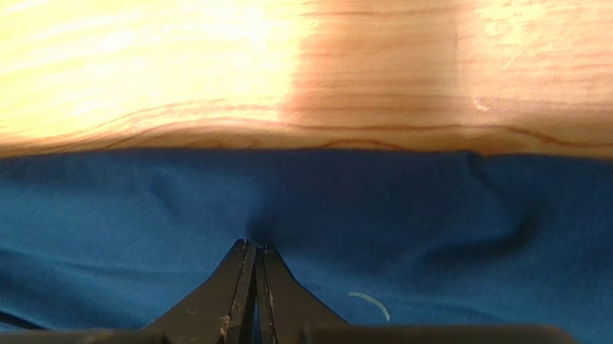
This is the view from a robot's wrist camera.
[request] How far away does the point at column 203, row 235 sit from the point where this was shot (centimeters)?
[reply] 15.2 centimeters
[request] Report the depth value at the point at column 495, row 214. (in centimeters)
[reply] 12.4 centimeters
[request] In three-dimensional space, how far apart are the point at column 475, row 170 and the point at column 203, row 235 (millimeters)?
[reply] 86 millimeters
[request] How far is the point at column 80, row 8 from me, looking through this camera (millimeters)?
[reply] 114 millimeters
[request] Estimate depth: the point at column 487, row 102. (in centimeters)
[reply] 11.3 centimeters
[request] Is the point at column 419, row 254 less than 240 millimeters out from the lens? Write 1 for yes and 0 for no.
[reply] 1
